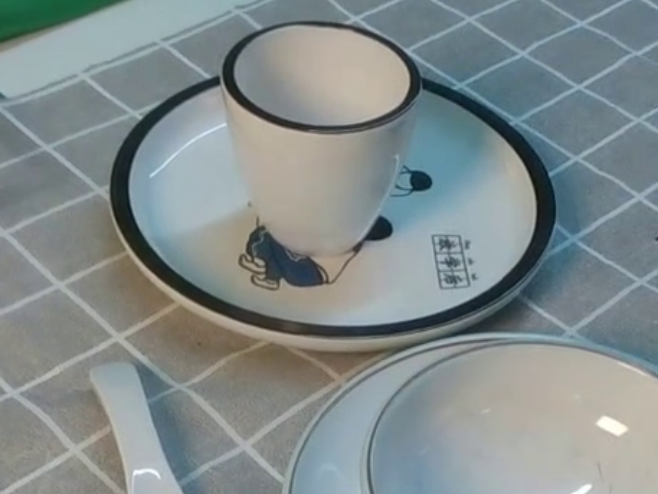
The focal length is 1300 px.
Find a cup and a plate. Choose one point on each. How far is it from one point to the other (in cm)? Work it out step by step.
Cup: pixel (321, 84), depth ≈ 52.5 cm
Plate: pixel (442, 264), depth ≈ 55.7 cm
Gap in the image plane ≈ 8.4 cm
Depth gap = 55.7 - 52.5 = 3.2 cm
Total distance = √(gap in the image plane² + depth gap²) = √(8.4² + 3.2²) = 9.0 cm
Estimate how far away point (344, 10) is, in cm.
69.2
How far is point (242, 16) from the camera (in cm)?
68.1
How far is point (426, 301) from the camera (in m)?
0.541
